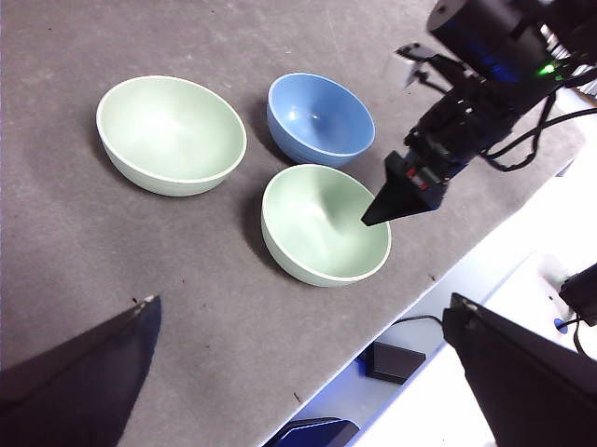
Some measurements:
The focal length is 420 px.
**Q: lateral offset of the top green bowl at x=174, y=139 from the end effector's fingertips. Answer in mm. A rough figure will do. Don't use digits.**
left: one hundred thirty-nine millimetres

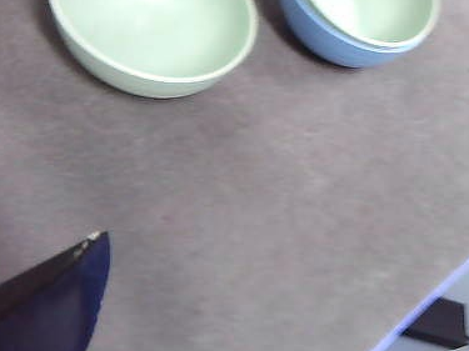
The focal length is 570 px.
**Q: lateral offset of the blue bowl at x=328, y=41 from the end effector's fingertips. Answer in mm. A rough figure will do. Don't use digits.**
right: twenty millimetres

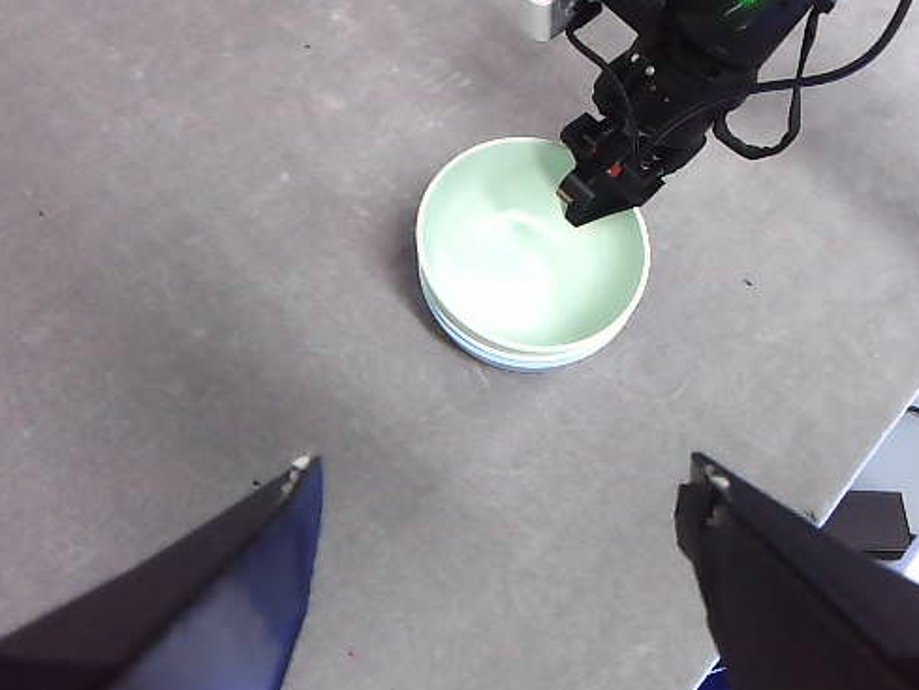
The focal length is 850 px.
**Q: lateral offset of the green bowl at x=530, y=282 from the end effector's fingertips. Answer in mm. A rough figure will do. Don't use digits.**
right: seventeen millimetres

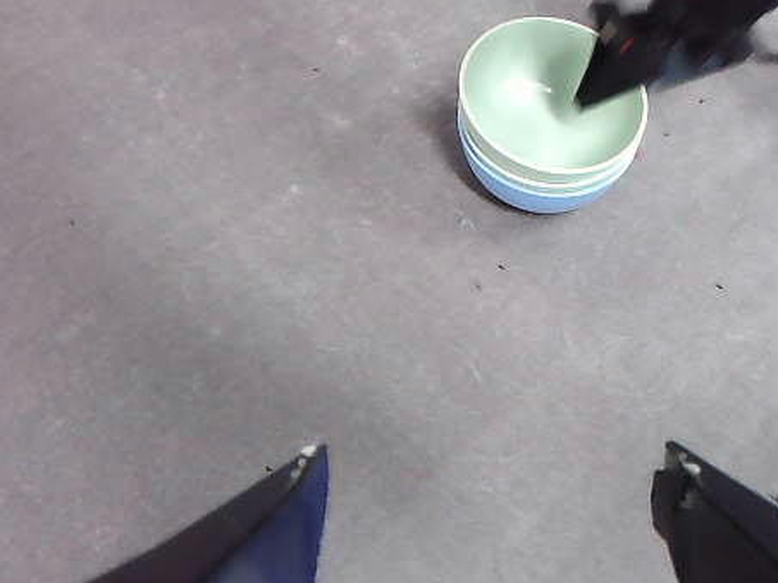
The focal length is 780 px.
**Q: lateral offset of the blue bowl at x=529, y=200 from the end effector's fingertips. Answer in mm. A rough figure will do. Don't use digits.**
right: twenty-five millimetres

